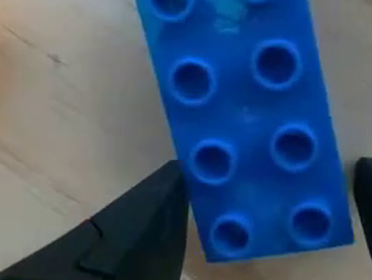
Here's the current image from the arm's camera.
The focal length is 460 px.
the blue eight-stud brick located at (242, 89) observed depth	8.5 centimeters
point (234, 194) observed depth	9.2 centimeters
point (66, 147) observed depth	12.2 centimeters
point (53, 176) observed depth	12.6 centimeters
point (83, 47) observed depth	11.2 centimeters
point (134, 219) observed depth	7.7 centimeters
